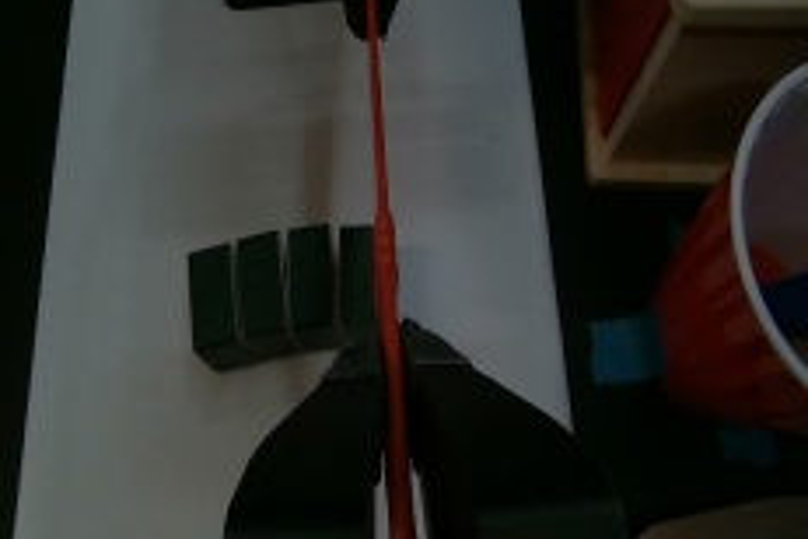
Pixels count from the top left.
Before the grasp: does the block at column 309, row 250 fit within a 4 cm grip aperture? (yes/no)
Yes.
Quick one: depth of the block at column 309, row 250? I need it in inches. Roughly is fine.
10 in.
